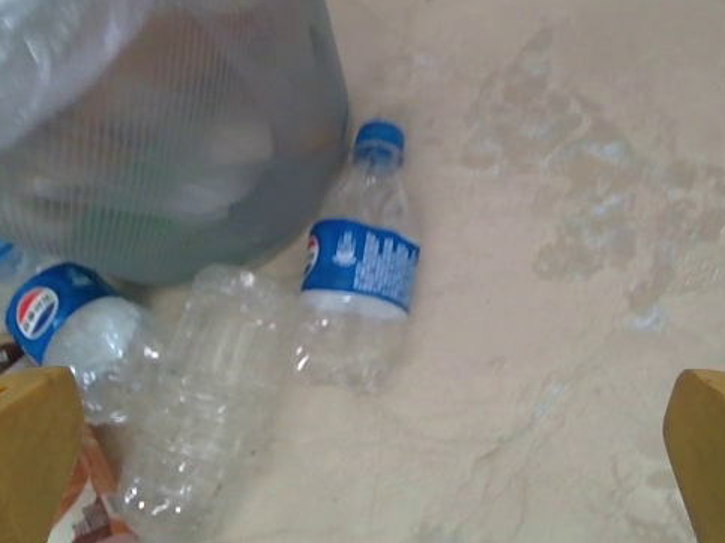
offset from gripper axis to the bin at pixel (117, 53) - Left 0.069 m, then up 0.033 m
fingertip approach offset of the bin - 0.087 m
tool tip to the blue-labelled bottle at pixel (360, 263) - 0.218 m
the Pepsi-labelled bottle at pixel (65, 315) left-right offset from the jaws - Left 0.164 m
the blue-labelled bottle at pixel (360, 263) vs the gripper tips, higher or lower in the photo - Higher
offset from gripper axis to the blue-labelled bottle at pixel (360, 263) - Left 0.007 m, then down 0.105 m
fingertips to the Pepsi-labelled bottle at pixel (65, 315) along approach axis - 0.176 m
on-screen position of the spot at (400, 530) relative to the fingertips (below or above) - Below
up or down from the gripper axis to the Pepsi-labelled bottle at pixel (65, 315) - Down
